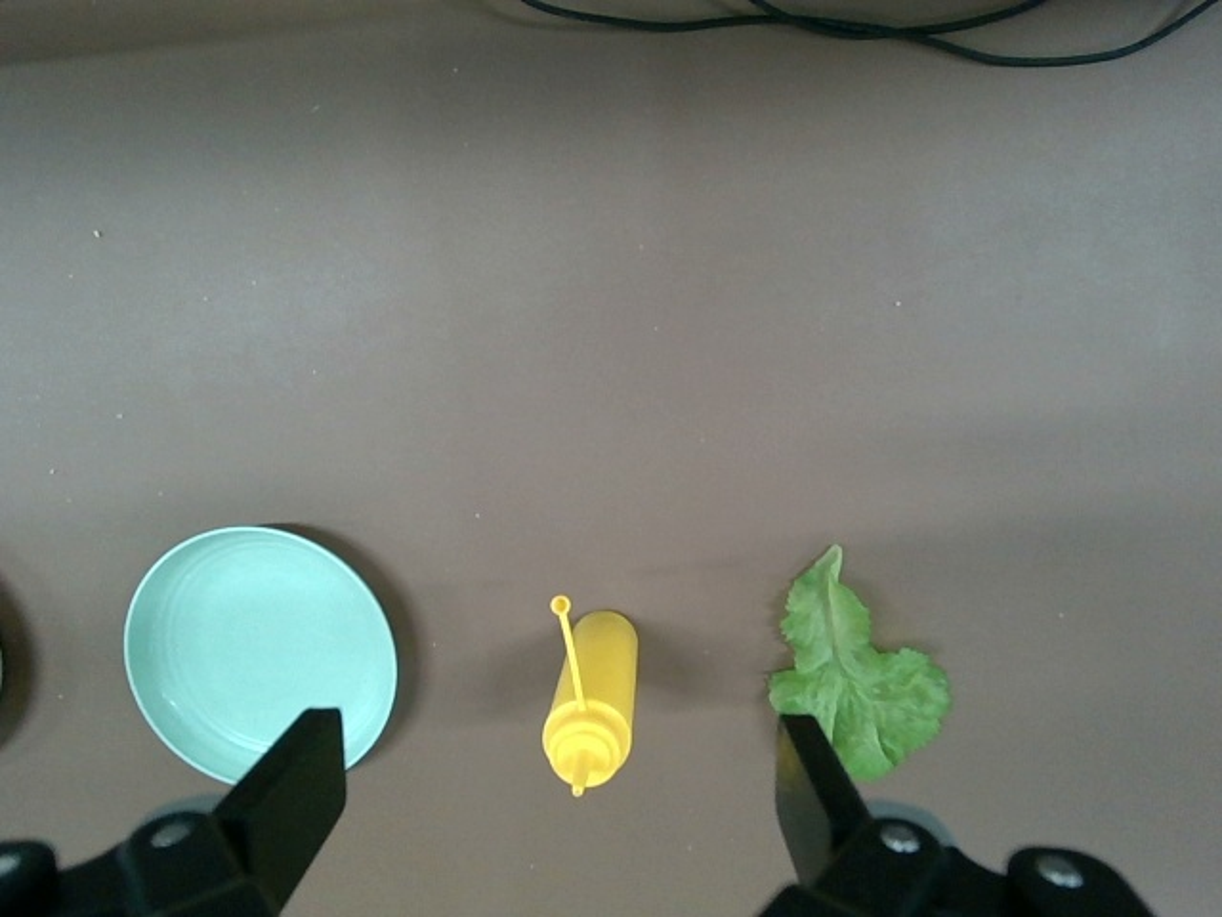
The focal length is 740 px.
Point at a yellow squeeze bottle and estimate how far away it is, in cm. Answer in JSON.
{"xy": [587, 730], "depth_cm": 38.2}
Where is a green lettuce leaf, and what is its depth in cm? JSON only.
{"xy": [881, 705], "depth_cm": 51.5}
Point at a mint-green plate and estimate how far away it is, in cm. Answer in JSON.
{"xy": [256, 629], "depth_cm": 53.8}
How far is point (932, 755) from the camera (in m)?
0.530
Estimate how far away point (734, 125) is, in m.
0.469
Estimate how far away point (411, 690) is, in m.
0.544
